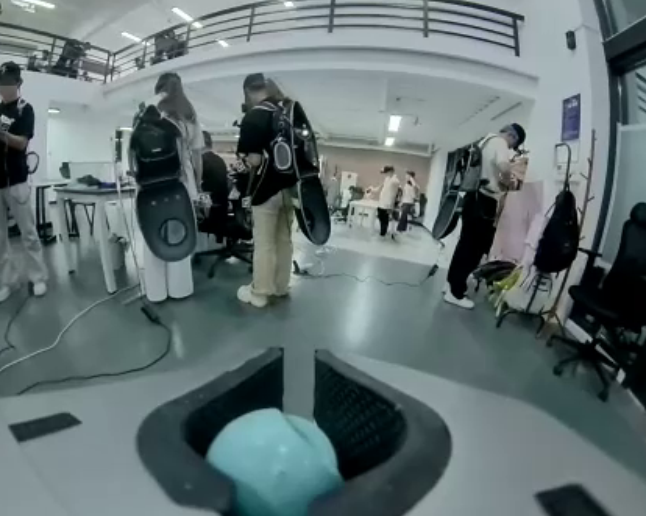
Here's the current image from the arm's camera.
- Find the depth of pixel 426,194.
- 509.6 centimeters.
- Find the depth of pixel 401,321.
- 166.5 centimeters.
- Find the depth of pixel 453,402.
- 99.9 centimeters.
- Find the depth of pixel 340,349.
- 131.9 centimeters.
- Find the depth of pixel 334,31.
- 214.9 centimeters.
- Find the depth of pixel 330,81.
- 280.9 centimeters.
